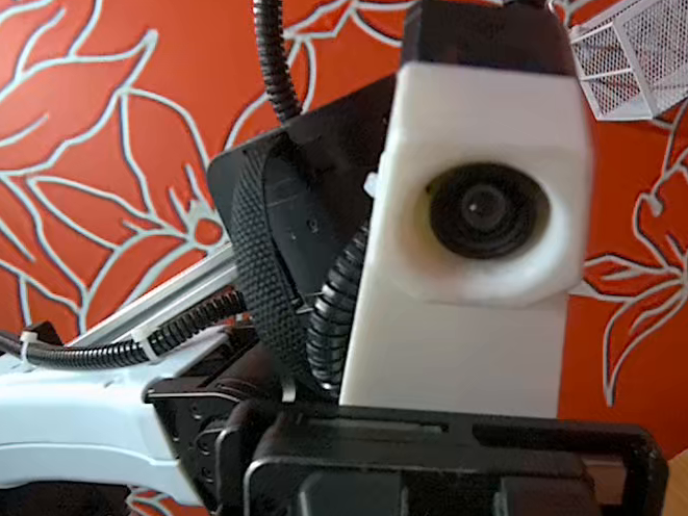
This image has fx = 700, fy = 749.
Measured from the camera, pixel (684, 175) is 732 mm away.
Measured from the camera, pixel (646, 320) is 756 mm away.
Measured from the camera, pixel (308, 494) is 138 mm away.
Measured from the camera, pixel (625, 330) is 758 mm away.
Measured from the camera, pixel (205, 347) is 342 mm away.
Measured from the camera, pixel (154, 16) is 719 mm away.
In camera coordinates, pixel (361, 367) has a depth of 167 mm.
